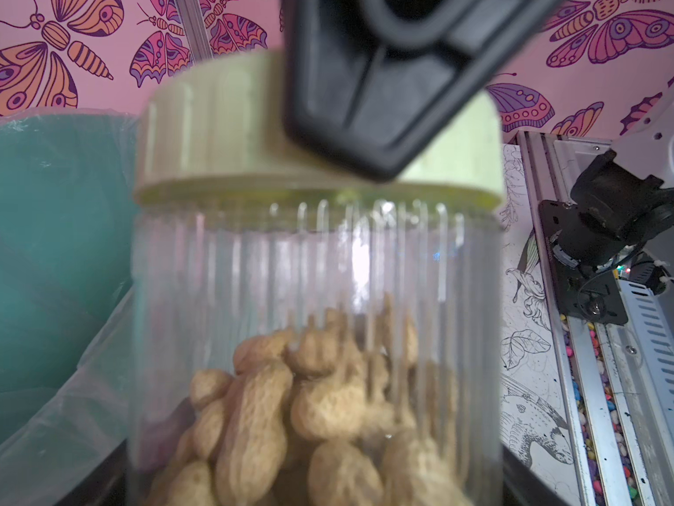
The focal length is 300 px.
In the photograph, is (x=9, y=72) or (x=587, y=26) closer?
(x=9, y=72)

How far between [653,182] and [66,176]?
0.559 metres

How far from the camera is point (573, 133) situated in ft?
2.174

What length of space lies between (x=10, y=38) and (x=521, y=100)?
33.57 inches

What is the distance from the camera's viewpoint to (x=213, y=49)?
651 mm

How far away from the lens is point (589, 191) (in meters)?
0.381

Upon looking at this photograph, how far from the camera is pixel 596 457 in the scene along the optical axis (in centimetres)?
32.1

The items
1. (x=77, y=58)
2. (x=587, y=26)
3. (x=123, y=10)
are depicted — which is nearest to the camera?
(x=77, y=58)

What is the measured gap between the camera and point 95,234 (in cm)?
27.1

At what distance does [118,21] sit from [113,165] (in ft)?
1.461

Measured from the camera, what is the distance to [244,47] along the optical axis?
63.9 centimetres

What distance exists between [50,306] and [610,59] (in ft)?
2.928

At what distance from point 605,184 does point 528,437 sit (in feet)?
0.912

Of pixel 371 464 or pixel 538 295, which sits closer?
pixel 371 464

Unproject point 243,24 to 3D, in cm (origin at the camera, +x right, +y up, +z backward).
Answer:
(-20.1, 45.5, -60.8)

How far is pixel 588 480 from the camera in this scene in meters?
0.309

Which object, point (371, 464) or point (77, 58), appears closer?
point (371, 464)

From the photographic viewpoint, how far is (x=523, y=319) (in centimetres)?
40.5

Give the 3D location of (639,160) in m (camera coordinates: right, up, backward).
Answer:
(0.314, 0.091, -0.336)

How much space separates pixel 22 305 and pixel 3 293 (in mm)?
18

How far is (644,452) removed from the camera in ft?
1.063

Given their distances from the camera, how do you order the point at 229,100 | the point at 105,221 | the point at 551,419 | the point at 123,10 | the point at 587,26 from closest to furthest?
the point at 229,100
the point at 105,221
the point at 551,419
the point at 123,10
the point at 587,26

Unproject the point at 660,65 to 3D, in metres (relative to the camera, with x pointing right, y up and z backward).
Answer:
(0.563, 0.308, -0.564)
